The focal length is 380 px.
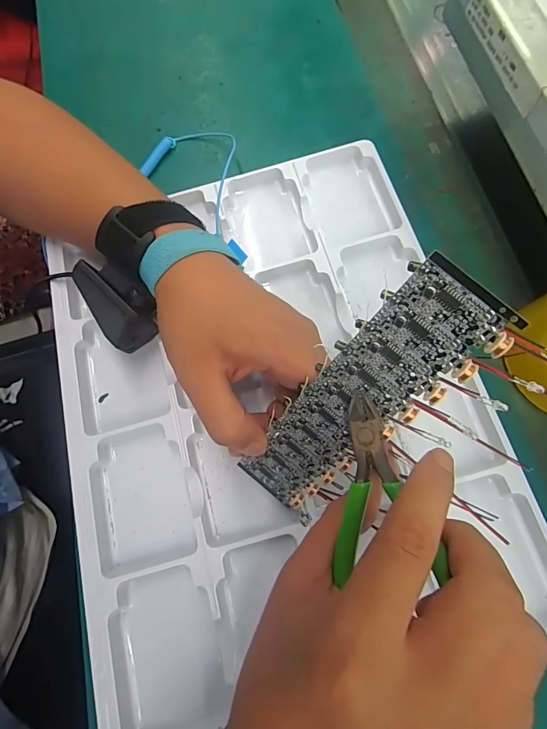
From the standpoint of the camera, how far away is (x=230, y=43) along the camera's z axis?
1.214 ft

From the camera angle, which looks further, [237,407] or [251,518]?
[251,518]

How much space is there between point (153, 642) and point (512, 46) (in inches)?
17.39

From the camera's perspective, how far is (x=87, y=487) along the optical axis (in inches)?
10.01

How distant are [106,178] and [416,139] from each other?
0.849 feet

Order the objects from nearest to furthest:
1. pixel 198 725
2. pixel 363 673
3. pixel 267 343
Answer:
pixel 363 673 → pixel 267 343 → pixel 198 725

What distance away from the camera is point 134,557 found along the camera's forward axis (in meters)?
0.25

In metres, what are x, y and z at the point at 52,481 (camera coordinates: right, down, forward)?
(-0.253, 0.134, 0.440)

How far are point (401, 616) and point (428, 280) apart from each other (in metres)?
0.12

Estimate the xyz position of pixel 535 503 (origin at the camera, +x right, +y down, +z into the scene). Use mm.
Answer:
(157, 84, 232)

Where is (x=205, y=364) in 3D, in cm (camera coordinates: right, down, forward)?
(-3.5, 0.0, 19.6)

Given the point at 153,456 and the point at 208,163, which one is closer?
the point at 153,456

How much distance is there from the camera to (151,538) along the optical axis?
0.838 ft

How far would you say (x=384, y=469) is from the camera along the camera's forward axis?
0.17 metres

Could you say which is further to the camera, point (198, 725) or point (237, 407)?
point (198, 725)

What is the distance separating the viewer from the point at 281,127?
1.120 feet

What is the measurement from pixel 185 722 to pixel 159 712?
18 millimetres

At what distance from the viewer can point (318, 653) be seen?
130mm

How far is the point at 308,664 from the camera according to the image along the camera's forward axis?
0.431 ft

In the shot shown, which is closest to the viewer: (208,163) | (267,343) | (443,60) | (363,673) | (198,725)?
(363,673)

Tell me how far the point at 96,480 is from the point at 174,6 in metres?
0.48

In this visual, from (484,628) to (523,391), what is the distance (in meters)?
0.19

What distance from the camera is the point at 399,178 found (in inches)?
12.32
